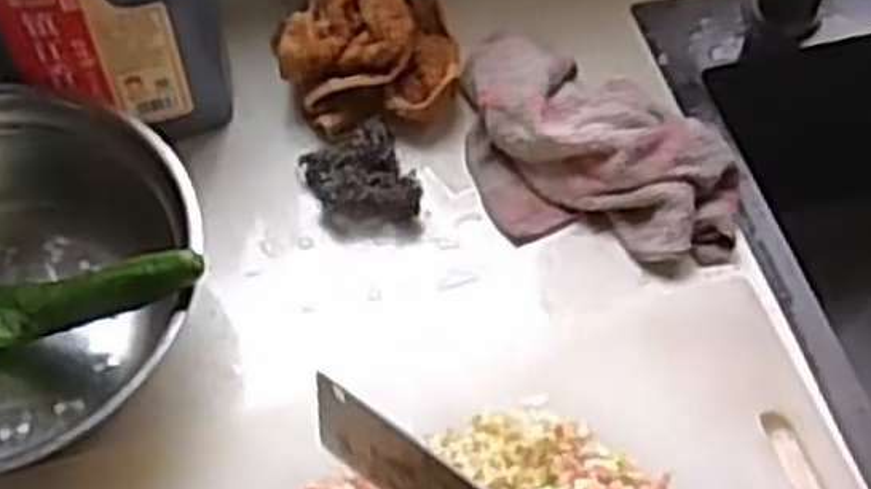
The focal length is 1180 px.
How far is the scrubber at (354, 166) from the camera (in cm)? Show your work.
Endpoints: (302, 179), (419, 179)
Physical span ≈ 7.4 cm
Apparent span = 419 − 302 = 117 px
Depth = focal length × physical span / apparent span = 1180 × 7.4 / 117 = 74.6 cm
